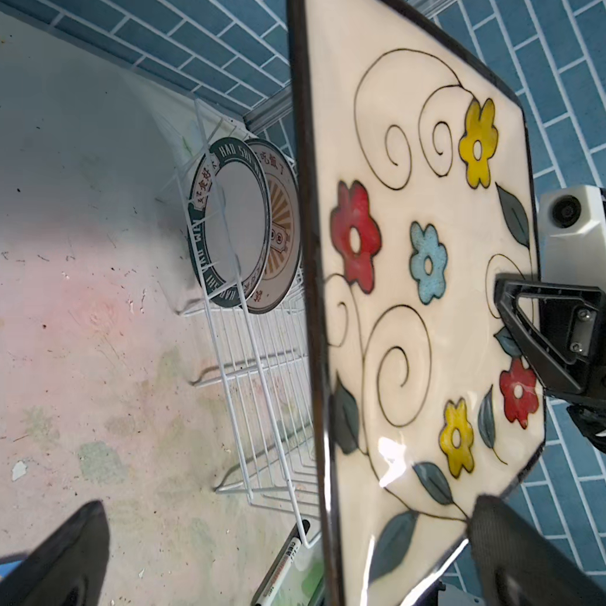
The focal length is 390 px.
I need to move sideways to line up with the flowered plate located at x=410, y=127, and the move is 5.0 cm to the right.
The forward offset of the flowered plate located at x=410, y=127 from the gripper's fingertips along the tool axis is 10.1 cm.
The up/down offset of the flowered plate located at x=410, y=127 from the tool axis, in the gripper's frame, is 7.1 cm up.
